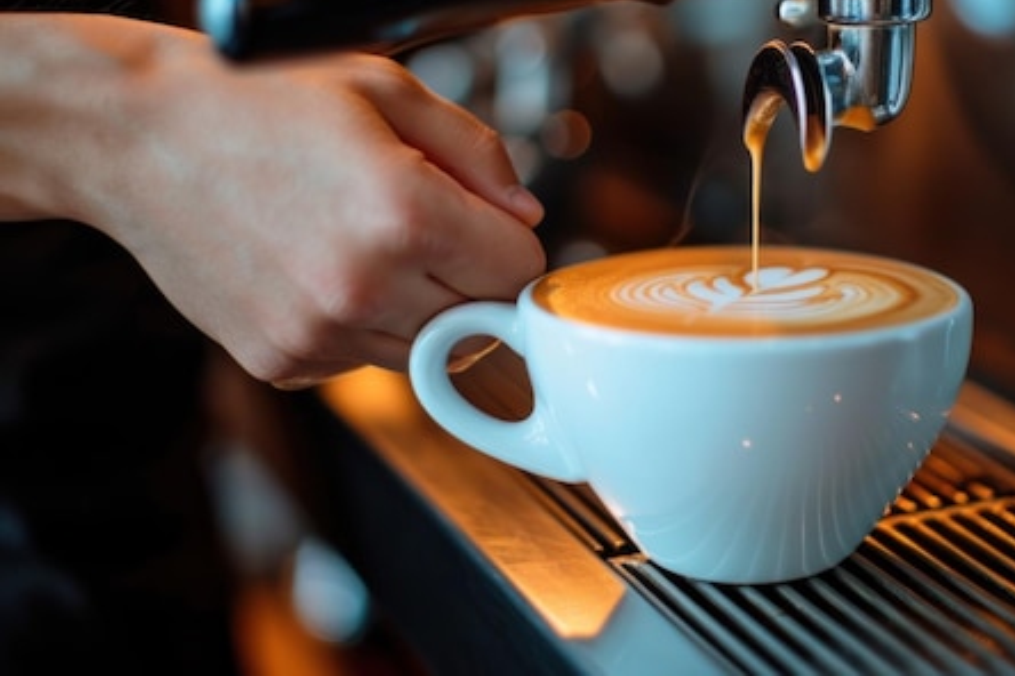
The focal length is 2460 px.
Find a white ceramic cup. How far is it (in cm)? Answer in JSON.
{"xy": [723, 393], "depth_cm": 54.1}
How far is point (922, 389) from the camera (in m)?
0.559
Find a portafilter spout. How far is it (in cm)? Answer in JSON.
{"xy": [840, 69], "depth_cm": 56.9}
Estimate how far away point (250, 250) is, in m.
0.603
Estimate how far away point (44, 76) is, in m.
0.626
